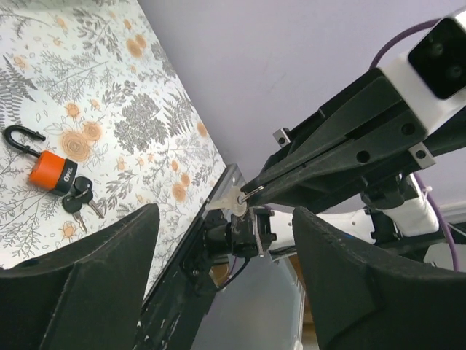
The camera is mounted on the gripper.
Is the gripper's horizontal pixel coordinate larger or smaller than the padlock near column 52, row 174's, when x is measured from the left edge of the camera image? larger
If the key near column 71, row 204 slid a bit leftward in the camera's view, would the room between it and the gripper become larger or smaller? larger
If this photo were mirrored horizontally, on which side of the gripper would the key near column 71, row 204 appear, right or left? right
